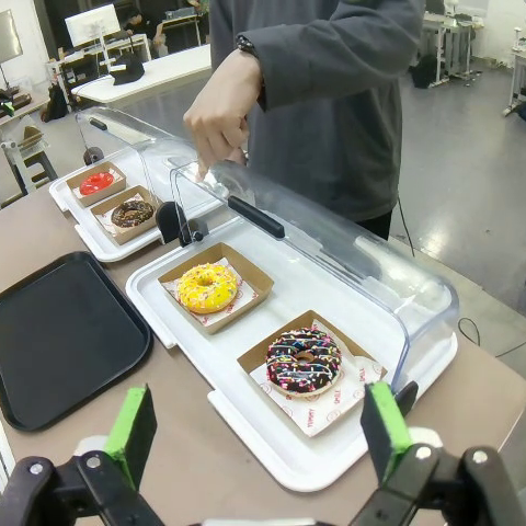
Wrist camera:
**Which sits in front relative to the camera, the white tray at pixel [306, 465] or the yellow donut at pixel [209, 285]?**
The white tray

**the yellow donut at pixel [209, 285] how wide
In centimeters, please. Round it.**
About 9 cm

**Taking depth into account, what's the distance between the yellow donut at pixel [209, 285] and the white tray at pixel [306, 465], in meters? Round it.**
About 0.31 m

